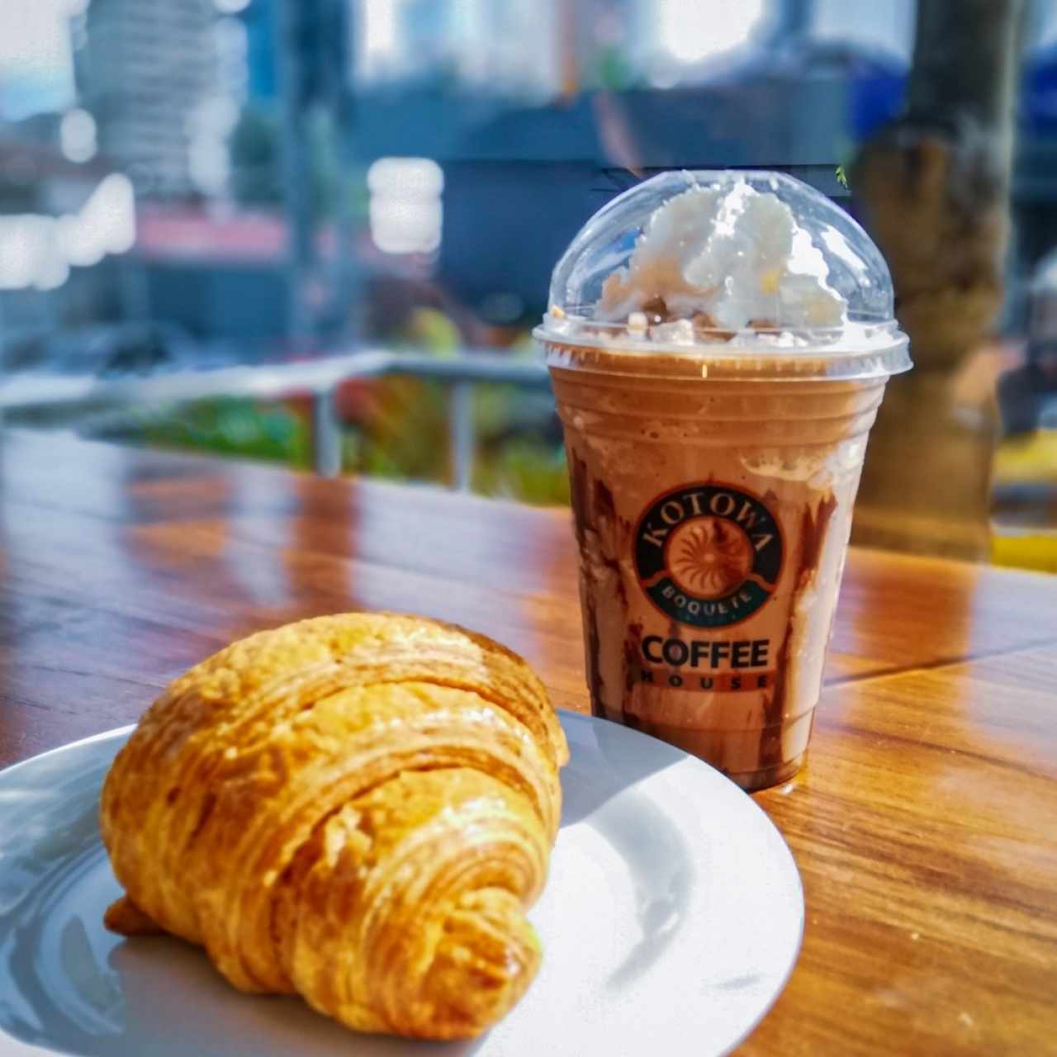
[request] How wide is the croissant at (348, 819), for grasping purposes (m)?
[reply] Just about 0.095 metres.
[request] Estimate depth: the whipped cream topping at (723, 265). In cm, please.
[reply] Depth: 47.6 centimetres.
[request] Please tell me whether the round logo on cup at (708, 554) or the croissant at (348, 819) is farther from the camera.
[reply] The farther one is the round logo on cup.
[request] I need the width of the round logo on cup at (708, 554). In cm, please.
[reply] That'd be about 3.9 centimetres.
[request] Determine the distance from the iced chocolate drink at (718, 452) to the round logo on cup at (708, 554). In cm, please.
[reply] Straight line: 2.7 centimetres.
